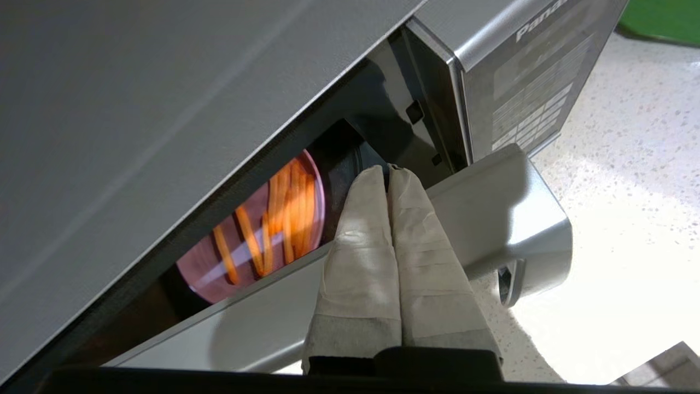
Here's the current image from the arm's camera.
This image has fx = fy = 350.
Please tell me the depth of the spot at (629, 267) as seen from the camera.
1. 24.1 in 2. 83.1 in 3. 13.0 in 4. 44.8 in
3. 13.0 in
What's the as-the-crow-flies distance from the spot at (629, 267) to the spot at (200, 57)?
1. 7.5 in 2. 32.3 in 3. 66.8 in 4. 15.6 in
4. 15.6 in
From the camera, how far is the spot at (28, 374)?
1. 6.8 in 2. 11.4 in 3. 4.0 in 4. 2.4 in
1. 6.8 in
Find how much deeper the spot at (657, 122) is than the spot at (200, 57) in this image.
1. 7.4 in 2. 5.0 in
1. 7.4 in
